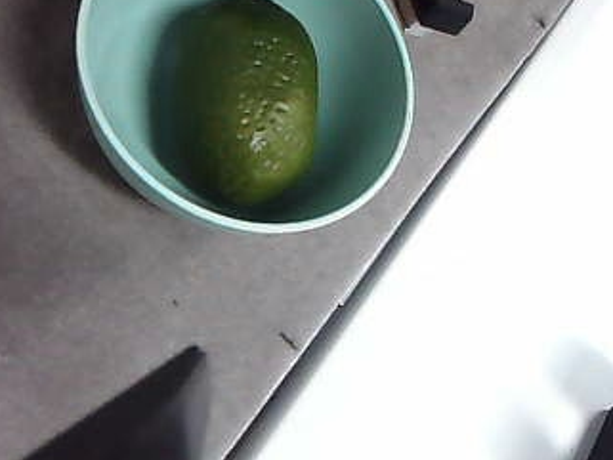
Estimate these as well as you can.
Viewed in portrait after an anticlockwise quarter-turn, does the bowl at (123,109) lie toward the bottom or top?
Bottom.
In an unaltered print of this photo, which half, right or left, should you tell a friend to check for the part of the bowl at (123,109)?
Left.
